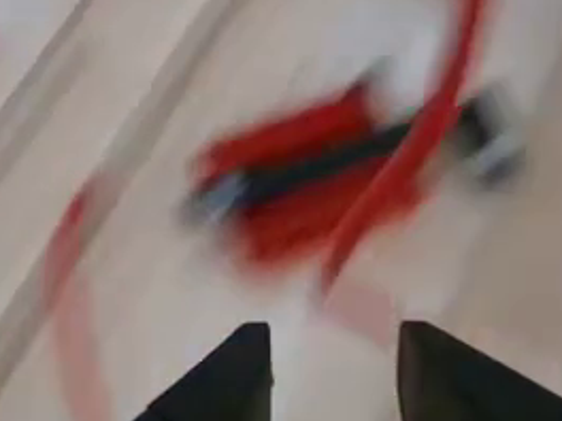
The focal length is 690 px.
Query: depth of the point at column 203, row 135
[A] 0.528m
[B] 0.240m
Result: B
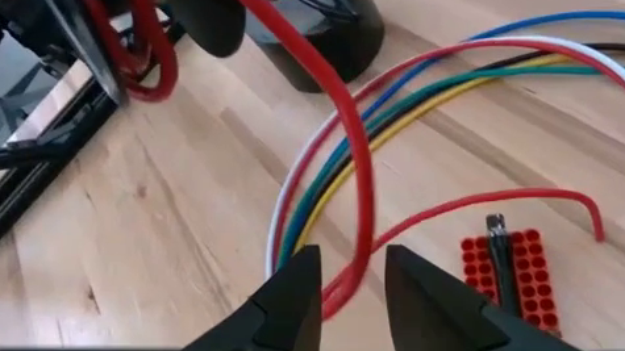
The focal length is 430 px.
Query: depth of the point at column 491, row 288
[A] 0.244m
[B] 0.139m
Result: A
